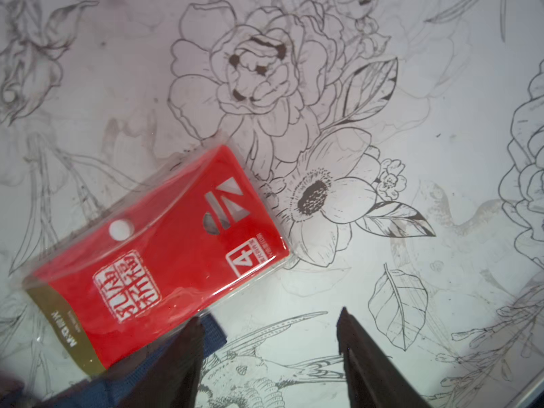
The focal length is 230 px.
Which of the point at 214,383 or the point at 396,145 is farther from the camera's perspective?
the point at 214,383

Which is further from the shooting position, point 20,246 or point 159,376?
point 20,246

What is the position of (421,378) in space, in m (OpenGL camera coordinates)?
(0.105, -0.115, -0.165)

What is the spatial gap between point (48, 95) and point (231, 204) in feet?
0.43

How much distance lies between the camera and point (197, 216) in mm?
144

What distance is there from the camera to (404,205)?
5.86 inches

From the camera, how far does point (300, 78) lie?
139 millimetres

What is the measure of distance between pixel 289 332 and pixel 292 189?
92 millimetres

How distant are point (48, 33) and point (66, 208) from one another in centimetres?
10.1

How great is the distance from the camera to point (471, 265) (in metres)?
0.15

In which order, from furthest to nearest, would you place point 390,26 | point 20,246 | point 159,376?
point 20,246 → point 390,26 → point 159,376

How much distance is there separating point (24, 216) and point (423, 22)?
0.910 feet

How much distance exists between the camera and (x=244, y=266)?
147 millimetres

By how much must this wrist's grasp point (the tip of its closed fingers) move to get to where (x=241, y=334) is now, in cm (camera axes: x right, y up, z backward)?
(-1.9, -3.6, -6.6)

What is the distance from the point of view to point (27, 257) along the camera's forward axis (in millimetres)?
156

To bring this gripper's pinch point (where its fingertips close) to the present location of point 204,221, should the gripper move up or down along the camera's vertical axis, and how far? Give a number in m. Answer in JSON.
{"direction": "up", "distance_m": 0.038}

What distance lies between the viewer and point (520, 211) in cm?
14.9

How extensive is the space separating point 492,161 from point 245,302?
7.08 inches

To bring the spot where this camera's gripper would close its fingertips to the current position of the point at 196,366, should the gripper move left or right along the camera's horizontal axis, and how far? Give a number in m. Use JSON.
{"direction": "left", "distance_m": 0.026}

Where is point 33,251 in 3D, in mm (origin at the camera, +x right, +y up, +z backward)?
(-162, -30, -156)

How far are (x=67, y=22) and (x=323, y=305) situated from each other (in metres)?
0.23

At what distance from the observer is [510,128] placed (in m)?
0.14

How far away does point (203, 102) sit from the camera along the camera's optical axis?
0.14 m

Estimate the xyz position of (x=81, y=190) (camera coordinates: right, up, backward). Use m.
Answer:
(-0.125, 0.008, -0.150)

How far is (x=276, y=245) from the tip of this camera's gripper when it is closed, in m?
0.06

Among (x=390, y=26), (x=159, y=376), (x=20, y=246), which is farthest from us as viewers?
(x=20, y=246)
